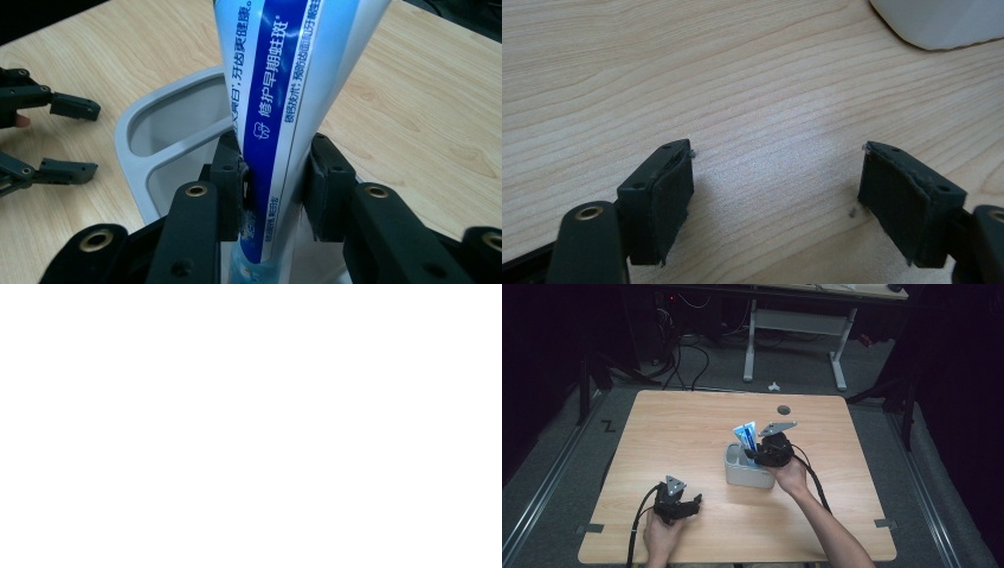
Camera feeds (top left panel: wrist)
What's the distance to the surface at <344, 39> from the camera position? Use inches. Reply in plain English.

The camera is separated from the surface at <344, 39> by 2.4 inches.

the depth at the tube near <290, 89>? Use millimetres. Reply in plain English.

Seen from the camera, the tube near <290, 89> lies at a depth of 66 millimetres.

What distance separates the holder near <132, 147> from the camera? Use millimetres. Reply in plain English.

The holder near <132, 147> lies at roughly 117 millimetres from the camera.

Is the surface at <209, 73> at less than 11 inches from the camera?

yes

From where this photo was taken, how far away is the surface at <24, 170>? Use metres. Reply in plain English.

The camera is separated from the surface at <24, 170> by 0.187 metres.

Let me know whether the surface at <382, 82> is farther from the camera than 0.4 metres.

no

